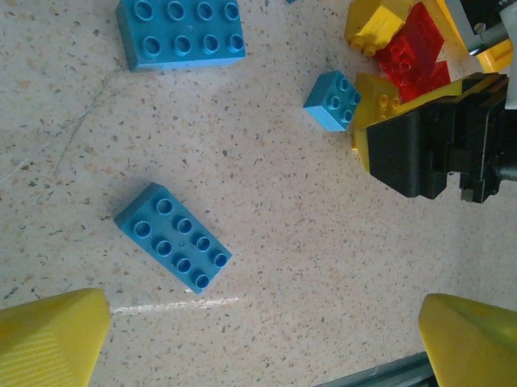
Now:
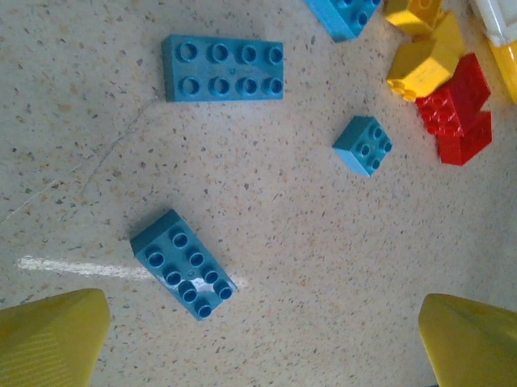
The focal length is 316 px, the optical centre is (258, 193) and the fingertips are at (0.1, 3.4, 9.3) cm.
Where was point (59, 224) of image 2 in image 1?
[35, 208]
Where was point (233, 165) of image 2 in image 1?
[208, 132]
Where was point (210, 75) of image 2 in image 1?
[169, 34]
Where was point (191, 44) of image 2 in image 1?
[145, 3]
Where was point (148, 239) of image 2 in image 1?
[131, 210]
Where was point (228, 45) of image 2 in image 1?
[182, 3]
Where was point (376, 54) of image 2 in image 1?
[330, 12]
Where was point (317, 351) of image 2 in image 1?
[325, 319]
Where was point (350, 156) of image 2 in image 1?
[322, 111]
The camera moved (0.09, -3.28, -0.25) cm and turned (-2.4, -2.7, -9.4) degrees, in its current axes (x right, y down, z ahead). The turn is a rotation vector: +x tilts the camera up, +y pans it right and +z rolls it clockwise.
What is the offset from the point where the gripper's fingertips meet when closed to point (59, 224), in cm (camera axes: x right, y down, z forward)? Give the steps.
In image 1: (35, 208)
Lens distortion: small
Corrected for the turn = (35, 208) rotated by (2.4, 2.7, 9.4) degrees = (58, 160)
Disparity in y = 160 − 224 = -64 px
Pixels from centre = 160 − 193 = -33 px
Depth = (focal length × move down − pixels from centre × move ahead) / disparity = (316 × (-3.28) − (-33) × (-0.25)) / (-64) = (-1036.48 − 8.25) / (-64) = -1044.73 / (-64) = 16.3 cm
Right of the camera ≈ -10.4 cm
Down from the camera ≈ 1.7 cm
From the fingertips = (right, down, depth) − fingertips = (-10.4, 1.7, 16.3) − (0.1, 3.4, 9.3) = (-10.5, -1.7, 7.0) cm
If I closed now, would that point be between the fingertips? no
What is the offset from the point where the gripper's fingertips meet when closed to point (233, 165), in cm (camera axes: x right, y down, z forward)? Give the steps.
In image 1: (208, 132)
Lens distortion: small
Corrected for the turn = (208, 132) rotated by (2.4, 2.7, 9.4) degrees = (234, 112)
Disparity in y = 112 − 165 = -53 px
Pixels from centre = 112 − 193 = -81 px
Depth = (focal length × move down − pixels from centre × move ahead) / disparity = (316 × (-3.28) − (-81) × (-0.25)) / (-53) = (-1036.48 − 20.25) / (-53) = -1056.73 / (-53) = 19.9 cm
Right of the camera = (x − centre x) × depth / focal length = (233 − 258) × 19.9 / 316 = -1.6 cm
Down from the camera = (y − centre y) × depth / focal length = (165 − 193) × 19.9 / 316 = -1.8 cm
From the fingertips = (right, down, depth) − fingertips = (-1.6, -1.8, 19.9) − (0.1, 3.4, 9.3) = (-1.7, -5.2, 10.6) cm
If I closed now, would that point be between the fingertips? no
